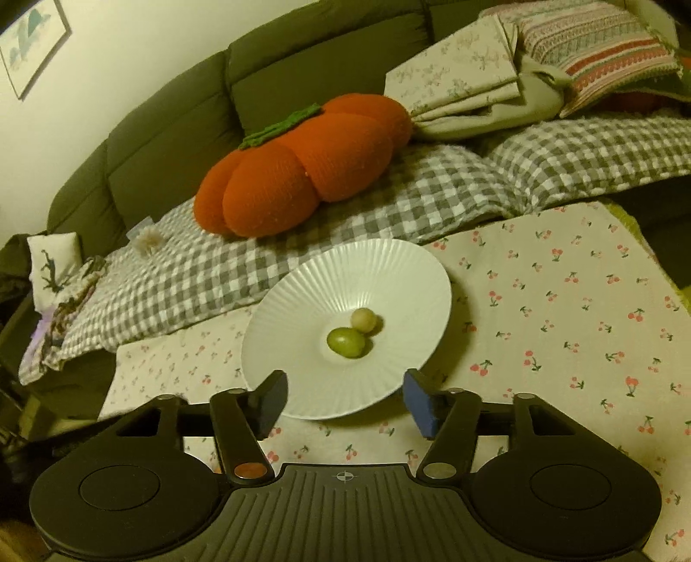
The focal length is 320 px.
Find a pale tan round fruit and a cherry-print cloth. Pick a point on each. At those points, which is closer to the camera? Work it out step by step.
Pale tan round fruit: pixel (362, 320), depth ≈ 30.8 cm
Cherry-print cloth: pixel (562, 311), depth ≈ 24.0 cm
Compare the depths: 24.0 < 30.8
Closer: cherry-print cloth
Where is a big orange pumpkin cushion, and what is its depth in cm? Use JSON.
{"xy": [302, 169], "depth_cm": 36.4}
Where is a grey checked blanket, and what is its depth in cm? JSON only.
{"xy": [302, 242], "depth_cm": 41.6}
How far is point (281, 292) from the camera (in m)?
0.370
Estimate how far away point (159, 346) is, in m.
0.468
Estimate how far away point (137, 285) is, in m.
0.515
